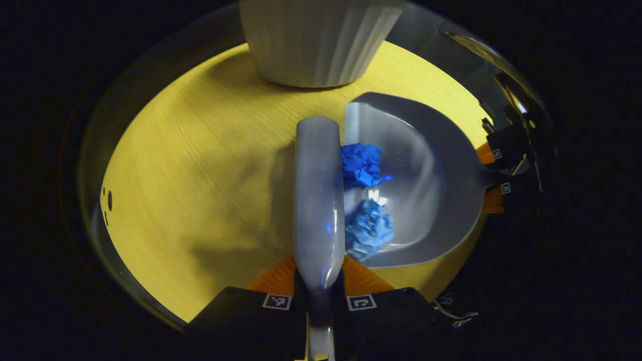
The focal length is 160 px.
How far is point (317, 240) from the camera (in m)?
0.098
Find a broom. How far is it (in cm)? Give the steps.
Pixel: (319, 190)
Endpoints: (294, 239), (343, 238)
Span in the image = √((343 - 294)² + (239 - 238)²) = 49 px
True span ≈ 3.3 cm
Depth = focal length × true span / span in the image = 160 × 3.3 / 49 = 10.8 cm
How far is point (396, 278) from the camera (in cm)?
14.8
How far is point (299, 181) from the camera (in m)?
0.111
